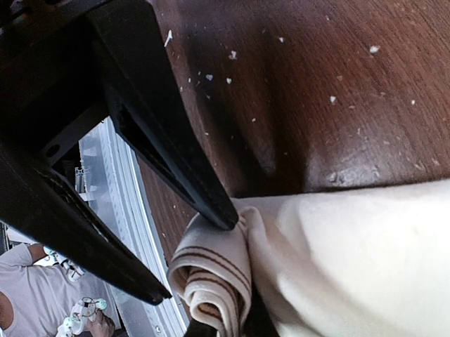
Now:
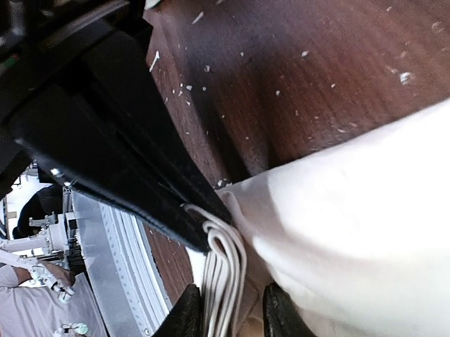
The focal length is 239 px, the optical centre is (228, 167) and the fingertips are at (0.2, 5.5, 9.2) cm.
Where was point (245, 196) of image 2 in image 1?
[275, 218]
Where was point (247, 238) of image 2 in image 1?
[270, 271]
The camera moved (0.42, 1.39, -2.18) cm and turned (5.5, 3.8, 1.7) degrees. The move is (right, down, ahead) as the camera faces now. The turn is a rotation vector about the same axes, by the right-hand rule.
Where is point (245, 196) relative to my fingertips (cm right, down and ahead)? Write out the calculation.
Match in image 1: (275, 218)
Lens distortion: small
With the camera's turn undone = (275, 218) rotated by (-5.5, -3.8, -1.7) degrees = (262, 241)
Shift in y = 241 - 196 = 45 px
Pixels from centre = 241 - 167 = 74 px
Depth = (focal length * move down - pixels from centre * move ahead) / shift = (239 * 1.39 - 74 * (-2.18)) / 45 = (332.21 - (-161.32)) / 45 = 493.53 / 45 = 11.0 cm
Right of the camera = (x - centre x) * depth / focal length = (245 - 228) * 11.0 / 239 = 0.8 cm
Down from the camera = (y - centre y) * depth / focal length = (196 - 167) * 11.0 / 239 = 1.3 cm
From the fingertips = (right, down, depth) - fingertips = (0.8, 1.3, 11.0) - (0.2, 5.5, 9.2) = (0.6, -4.2, 1.8) cm
Would the fingertips close on that exact spot? no
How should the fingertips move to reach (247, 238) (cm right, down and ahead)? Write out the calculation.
Match in image 1: (270, 271)
Lens distortion: noticeable, but triangulation still works here
With the camera's turn undone = (270, 271) rotated by (-5.5, -3.8, -1.7) degrees = (259, 297)
Shift in y = 297 - 238 = 59 px
Pixels from centre = 297 - 167 = 130 px
Depth = (focal length * move down - pixels from centre * move ahead) / shift = (239 * 1.39 - 130 * (-2.18)) / 59 = (332.21 - (-283.4)) / 59 = 615.61 / 59 = 10.4 cm
Right of the camera = (x - centre x) * depth / focal length = (247 - 228) * 10.4 / 239 = 0.8 cm
Down from the camera = (y - centre y) * depth / focal length = (238 - 167) * 10.4 / 239 = 3.1 cm
From the fingertips = (right, down, depth) - fingertips = (0.8, 3.1, 10.4) - (0.2, 5.5, 9.2) = (0.6, -2.4, 1.2) cm
Would the fingertips close on that exact spot? no
